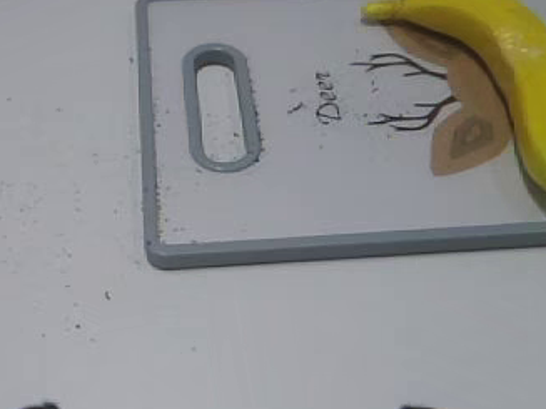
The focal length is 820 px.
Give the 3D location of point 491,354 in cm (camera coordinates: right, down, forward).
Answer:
(10.0, 6.9, 38.3)

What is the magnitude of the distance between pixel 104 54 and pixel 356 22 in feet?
0.53

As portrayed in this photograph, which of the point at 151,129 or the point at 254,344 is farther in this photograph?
the point at 151,129

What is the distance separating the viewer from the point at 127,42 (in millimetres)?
530

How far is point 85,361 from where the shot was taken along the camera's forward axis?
0.37m

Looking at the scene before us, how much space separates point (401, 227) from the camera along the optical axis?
426mm

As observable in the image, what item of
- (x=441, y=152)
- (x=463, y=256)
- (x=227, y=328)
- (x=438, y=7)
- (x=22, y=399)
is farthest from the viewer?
(x=438, y=7)

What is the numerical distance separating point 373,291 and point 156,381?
11.5 centimetres

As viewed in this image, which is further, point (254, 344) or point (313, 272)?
point (313, 272)

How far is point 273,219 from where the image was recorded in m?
0.43

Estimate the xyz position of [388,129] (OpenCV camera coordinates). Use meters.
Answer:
(0.065, -0.042, 0.474)

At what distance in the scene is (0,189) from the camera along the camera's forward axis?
1.448 ft

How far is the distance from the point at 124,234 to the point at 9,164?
8.6 centimetres

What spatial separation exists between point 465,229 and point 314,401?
0.13 meters

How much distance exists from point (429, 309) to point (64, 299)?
177 mm

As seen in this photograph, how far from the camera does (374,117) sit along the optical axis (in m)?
0.48

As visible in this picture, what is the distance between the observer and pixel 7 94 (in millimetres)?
494

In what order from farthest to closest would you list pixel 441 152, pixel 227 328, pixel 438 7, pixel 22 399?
pixel 438 7, pixel 441 152, pixel 227 328, pixel 22 399

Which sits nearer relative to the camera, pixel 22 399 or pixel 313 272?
pixel 22 399

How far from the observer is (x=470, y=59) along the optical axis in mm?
514

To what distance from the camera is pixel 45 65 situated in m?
0.51

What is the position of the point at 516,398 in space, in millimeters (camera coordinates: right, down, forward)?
(107, 86, 368)

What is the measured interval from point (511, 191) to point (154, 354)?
0.21 meters
